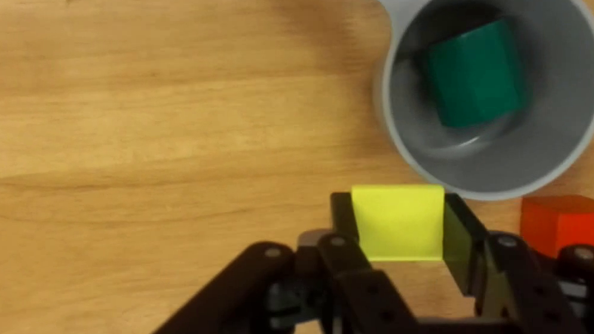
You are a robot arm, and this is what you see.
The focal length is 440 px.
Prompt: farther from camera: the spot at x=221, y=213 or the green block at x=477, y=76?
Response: Farther: the spot at x=221, y=213

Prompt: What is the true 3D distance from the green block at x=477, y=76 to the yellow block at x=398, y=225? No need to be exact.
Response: About 72 millimeters apart.

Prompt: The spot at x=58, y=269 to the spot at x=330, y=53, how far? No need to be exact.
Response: Roughly 178 millimeters.

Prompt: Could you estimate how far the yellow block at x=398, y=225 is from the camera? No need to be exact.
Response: Roughly 158 millimeters.

